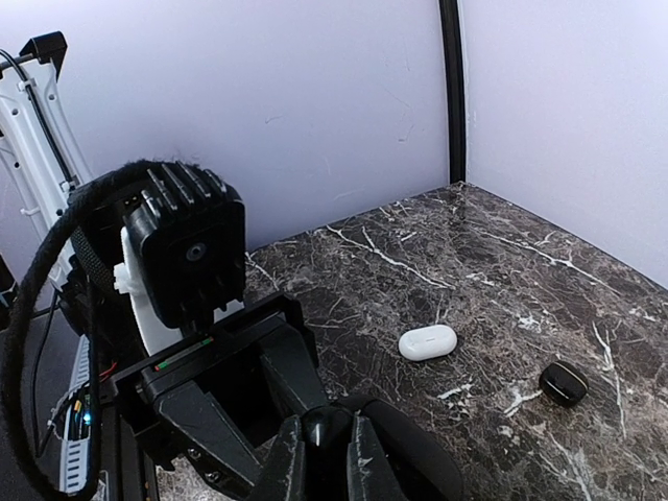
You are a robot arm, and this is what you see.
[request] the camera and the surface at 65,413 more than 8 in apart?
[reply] yes
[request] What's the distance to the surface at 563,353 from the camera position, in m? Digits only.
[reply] 0.339
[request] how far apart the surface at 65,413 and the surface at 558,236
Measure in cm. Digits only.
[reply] 80.7
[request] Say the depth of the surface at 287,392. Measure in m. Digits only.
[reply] 0.131
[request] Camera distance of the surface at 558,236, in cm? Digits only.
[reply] 53.3
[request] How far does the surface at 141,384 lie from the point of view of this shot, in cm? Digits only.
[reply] 13.2
